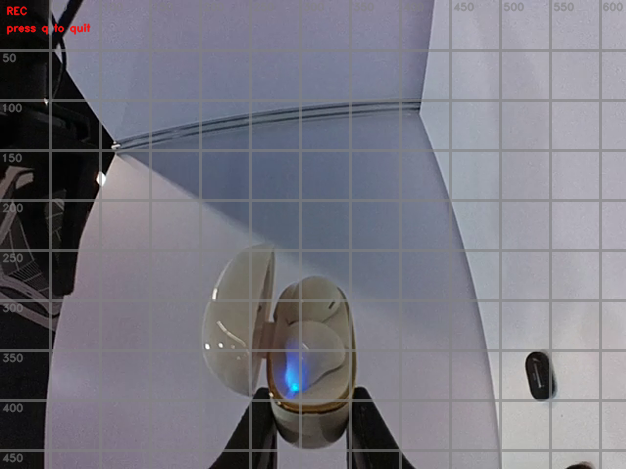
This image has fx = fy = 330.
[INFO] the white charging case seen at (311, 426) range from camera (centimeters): 7.0
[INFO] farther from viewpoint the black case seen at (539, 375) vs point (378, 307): point (378, 307)
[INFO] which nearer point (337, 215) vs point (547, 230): point (547, 230)
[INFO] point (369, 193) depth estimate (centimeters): 73.4
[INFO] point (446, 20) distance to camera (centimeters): 51.9
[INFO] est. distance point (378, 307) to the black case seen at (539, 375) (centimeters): 32.4
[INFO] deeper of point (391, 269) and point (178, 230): point (178, 230)
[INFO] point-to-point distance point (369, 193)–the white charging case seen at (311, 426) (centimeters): 68.9
